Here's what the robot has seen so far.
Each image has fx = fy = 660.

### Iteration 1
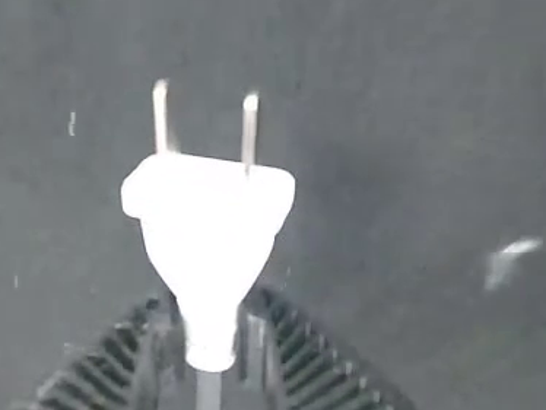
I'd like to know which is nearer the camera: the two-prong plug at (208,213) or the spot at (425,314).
the two-prong plug at (208,213)


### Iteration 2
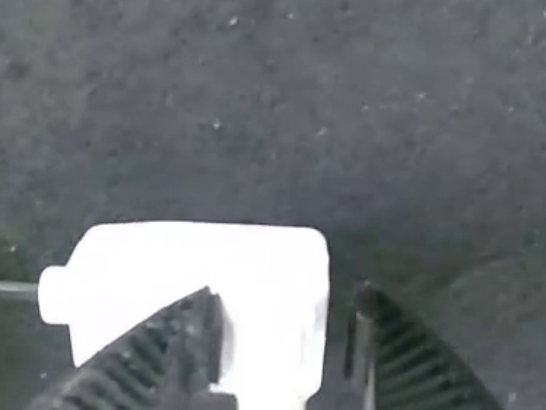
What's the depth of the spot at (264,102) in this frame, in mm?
116 mm


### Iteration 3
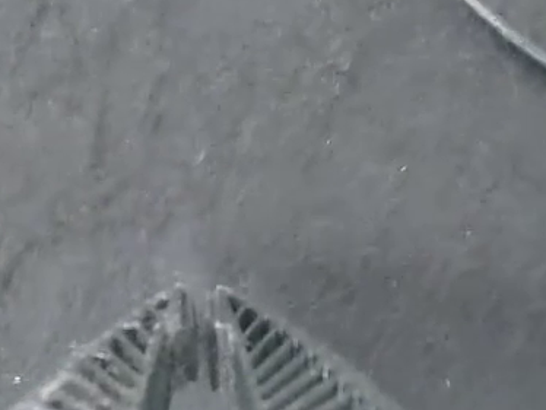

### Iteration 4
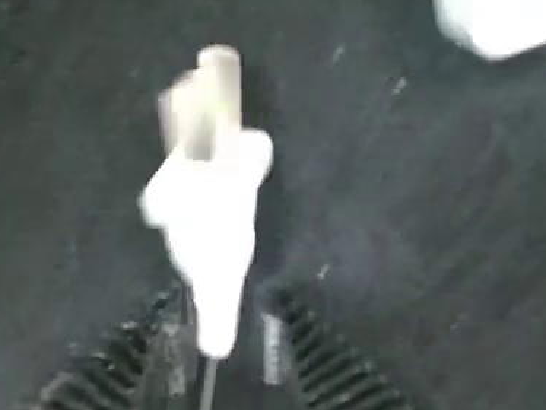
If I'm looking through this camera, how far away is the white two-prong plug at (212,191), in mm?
106 mm

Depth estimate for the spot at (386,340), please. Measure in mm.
135 mm

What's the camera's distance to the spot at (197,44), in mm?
110 mm

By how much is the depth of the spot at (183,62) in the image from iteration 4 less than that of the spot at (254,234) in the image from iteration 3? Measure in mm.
43 mm

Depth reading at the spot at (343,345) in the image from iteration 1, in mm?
108 mm

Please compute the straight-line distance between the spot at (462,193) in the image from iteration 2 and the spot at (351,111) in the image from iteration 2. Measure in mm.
26 mm

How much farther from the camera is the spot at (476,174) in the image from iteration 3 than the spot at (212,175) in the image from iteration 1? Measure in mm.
40 mm

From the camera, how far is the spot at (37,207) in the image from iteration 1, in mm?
159 mm

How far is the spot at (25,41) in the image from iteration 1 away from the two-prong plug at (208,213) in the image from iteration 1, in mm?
65 mm

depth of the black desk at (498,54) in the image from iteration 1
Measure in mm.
151 mm

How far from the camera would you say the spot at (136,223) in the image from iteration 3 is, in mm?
154 mm

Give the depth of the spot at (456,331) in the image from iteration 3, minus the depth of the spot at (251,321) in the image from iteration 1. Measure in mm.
28 mm

